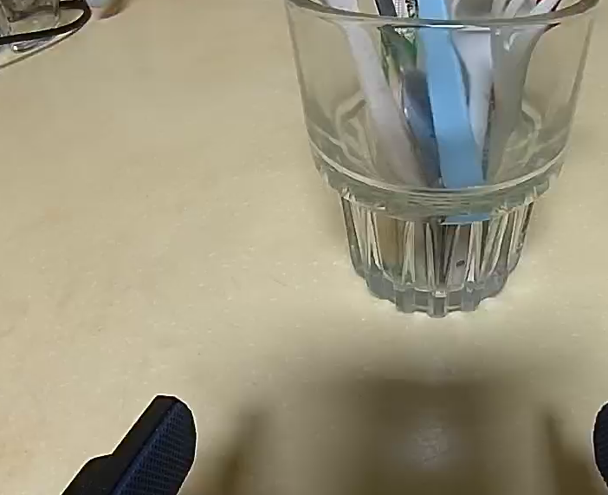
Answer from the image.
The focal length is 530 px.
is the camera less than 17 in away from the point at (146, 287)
Yes.
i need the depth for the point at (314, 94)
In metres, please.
0.126 m, roughly.
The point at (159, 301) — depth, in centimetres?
Its depth is about 20.3 cm.
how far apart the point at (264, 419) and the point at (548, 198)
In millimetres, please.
Estimated: 145 mm.
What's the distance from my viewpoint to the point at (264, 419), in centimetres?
Estimated at 16.3 cm.
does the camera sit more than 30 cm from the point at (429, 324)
No.
